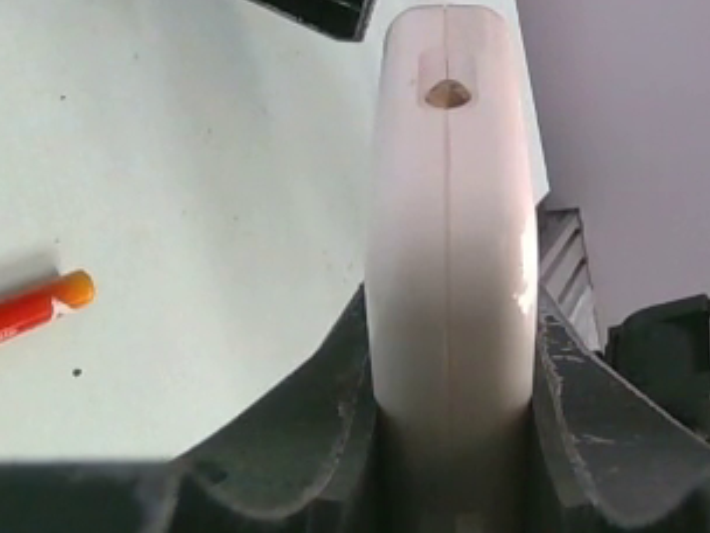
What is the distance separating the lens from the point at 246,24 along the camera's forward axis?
1.180ft

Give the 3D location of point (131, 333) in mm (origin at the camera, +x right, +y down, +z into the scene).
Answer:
(-66, 19, 290)

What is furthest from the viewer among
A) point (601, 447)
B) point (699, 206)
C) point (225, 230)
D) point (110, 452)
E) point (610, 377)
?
point (699, 206)

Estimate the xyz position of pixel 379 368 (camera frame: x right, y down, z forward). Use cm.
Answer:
(0.3, 1.0, 9.7)

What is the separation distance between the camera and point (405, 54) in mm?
111

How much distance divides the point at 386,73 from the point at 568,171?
0.76 metres

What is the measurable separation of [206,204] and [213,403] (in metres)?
0.07

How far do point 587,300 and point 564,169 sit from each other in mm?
123

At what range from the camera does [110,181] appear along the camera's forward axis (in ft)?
0.94

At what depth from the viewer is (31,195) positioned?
0.840ft

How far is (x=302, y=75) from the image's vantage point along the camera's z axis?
39.9 centimetres

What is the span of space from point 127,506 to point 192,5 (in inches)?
12.30

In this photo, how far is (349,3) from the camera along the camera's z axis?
0.942ft

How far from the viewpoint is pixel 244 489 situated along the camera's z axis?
78mm

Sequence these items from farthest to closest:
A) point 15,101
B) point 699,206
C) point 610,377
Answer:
point 699,206 → point 15,101 → point 610,377

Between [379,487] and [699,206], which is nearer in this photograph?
[379,487]

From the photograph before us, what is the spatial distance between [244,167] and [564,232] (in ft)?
1.60

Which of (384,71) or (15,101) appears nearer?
(384,71)

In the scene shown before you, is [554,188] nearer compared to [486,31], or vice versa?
[486,31]

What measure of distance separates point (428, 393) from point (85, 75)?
214mm

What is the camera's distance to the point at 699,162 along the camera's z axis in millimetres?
780

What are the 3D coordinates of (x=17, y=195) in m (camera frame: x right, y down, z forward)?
(-0.088, -0.019, 0.252)

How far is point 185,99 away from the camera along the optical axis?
32.2cm
